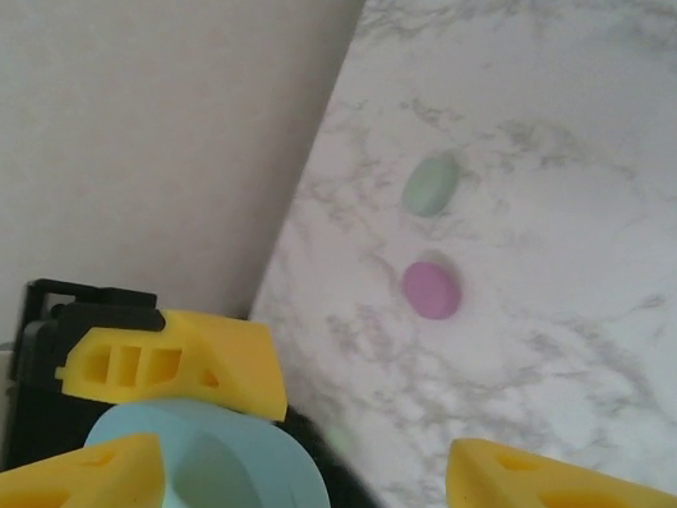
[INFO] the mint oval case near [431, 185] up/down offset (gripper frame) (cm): down 7
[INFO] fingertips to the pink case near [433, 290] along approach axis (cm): 33
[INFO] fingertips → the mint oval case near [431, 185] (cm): 42
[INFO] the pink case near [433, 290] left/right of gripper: right
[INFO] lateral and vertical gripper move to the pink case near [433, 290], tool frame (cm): right 11 / down 15
